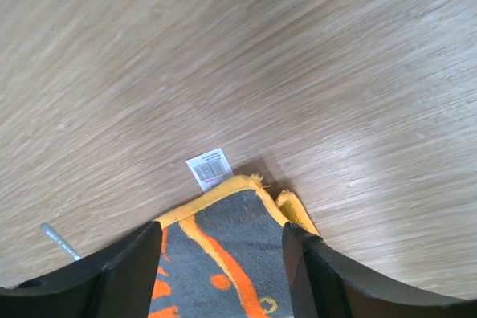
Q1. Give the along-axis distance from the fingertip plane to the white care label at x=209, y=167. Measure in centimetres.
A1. 7.8 centimetres

